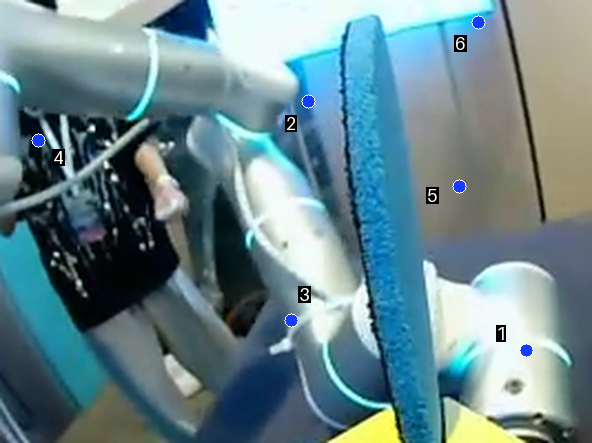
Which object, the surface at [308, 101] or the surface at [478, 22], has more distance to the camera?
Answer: the surface at [308, 101]
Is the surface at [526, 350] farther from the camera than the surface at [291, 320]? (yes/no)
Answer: no
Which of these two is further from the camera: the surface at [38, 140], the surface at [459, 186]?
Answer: the surface at [459, 186]
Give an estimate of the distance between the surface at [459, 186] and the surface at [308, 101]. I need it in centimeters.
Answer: 82.5 cm
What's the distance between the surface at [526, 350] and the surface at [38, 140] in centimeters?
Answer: 103.7 cm
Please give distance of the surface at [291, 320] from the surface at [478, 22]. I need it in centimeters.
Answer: 152.9 cm
